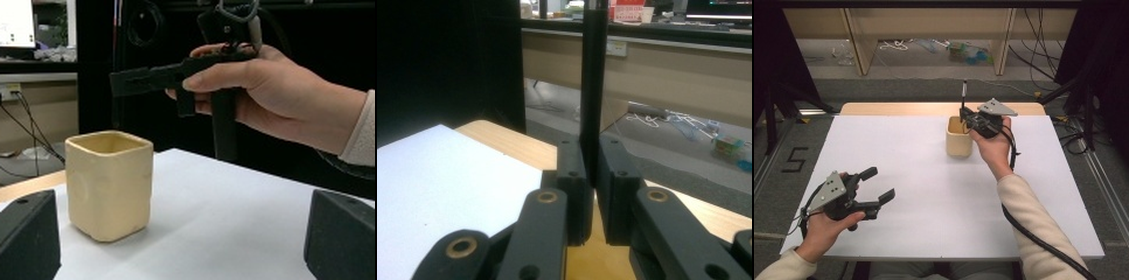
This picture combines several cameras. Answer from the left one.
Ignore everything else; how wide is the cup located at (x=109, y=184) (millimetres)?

I'd estimate 96 mm.

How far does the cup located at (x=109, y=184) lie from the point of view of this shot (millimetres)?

It's about 350 mm away.

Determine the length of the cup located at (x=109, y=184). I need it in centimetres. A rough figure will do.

14 cm.

